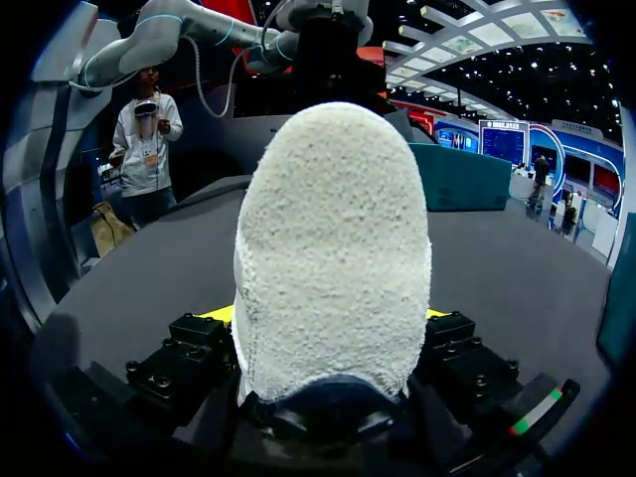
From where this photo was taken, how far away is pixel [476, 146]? About 5.0 m.
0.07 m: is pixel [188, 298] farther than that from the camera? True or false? True.
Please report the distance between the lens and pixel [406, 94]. About 5.2 m.
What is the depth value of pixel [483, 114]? About 4.9 m.
